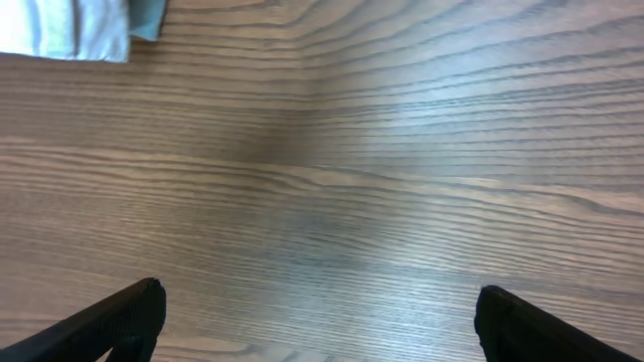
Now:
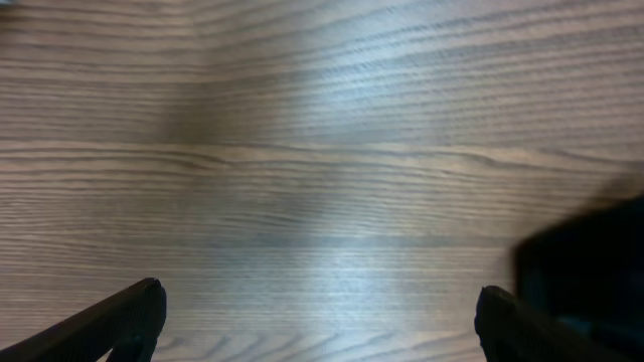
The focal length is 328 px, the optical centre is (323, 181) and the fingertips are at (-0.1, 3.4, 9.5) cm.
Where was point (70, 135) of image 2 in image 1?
[185, 150]
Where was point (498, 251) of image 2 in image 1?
[598, 304]
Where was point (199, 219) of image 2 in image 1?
[286, 236]
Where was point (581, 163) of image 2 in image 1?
out of view
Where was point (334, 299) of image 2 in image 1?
[407, 330]
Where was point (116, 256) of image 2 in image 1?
[209, 262]
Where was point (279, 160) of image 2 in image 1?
[367, 186]
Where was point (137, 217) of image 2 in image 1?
[231, 228]
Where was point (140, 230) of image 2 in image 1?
[232, 240]
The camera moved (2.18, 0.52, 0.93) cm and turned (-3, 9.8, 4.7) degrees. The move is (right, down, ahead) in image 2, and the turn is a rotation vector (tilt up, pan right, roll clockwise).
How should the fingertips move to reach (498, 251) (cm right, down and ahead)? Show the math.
In image 1: (598, 304)
Lens distortion: small
Without the rotation = (598, 304) rotated by (3, -9.8, -4.7) degrees = (518, 254)
Shift in x = 518 − 498 = 20 px
Pixels from centre = 518 − 323 = 195 px
Depth = (focal length × move right − pixels from centre × move ahead) / shift = (328 × 2.18 − 195 × 0.93) / 20 = (715.04 − 181.35) / 20 = 533.69 / 20 = 26.7 cm
Right of the camera ≈ 14.4 cm
Down from the camera ≈ 5.8 cm
Offset = (right, down, depth) − fingertips = (14.4, 5.8, 26.7) − (-0.1, 3.4, 9.5) = (14.5, 2.4, 17.2) cm
Would closing now pinch that exact spot? no
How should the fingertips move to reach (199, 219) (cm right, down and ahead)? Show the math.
In image 1: (286, 236)
Lens distortion: small
Without the rotation = (286, 236) rotated by (3, -9.8, -4.7) degrees = (232, 225)
Shift in x = 232 − 199 = 33 px
Pixels from centre = 232 − 323 = -91 px
Depth = (focal length × move right − pixels from centre × move ahead) / shift = (328 × 2.18 − (-91) × 0.93) / 33 = (715.04 − (-84.63)) / 33 = 799.67 / 33 = 24.2 cm
Right of the camera = (x − centre x) × depth / focal length = (199 − 323) × 24.2 / 328 = -9.1 cm
Down from the camera = (y − centre y) × depth / focal length = (219 − 181) × 24.2 / 328 = 2.8 cm
Offset = (right, down, depth) − fingertips = (-9.1, 2.8, 24.2) − (-0.1, 3.4, 9.5) = (-9.0, -0.6, 14.7) cm
Would closing now pinch that exact spot? no
